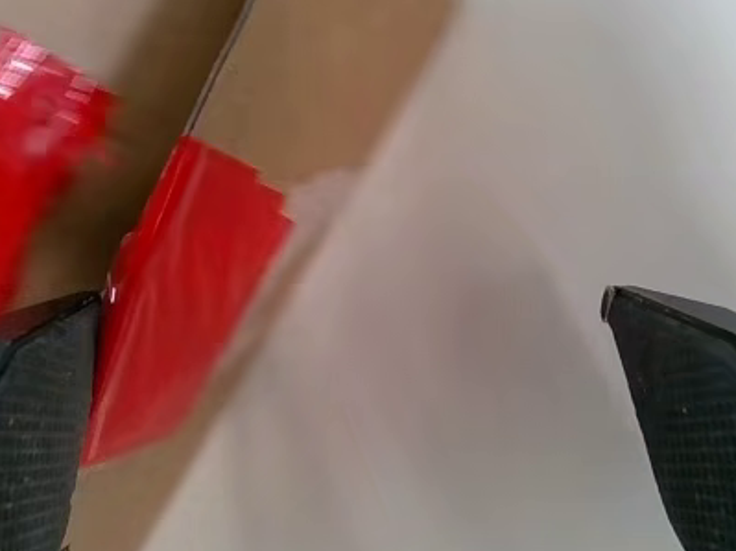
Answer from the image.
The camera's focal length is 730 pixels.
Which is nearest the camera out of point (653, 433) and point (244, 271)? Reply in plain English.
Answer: Point (653, 433) is nearer.
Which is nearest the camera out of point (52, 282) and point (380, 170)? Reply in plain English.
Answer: Point (52, 282) is nearer.
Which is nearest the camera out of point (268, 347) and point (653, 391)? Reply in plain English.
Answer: Point (653, 391) is nearer.
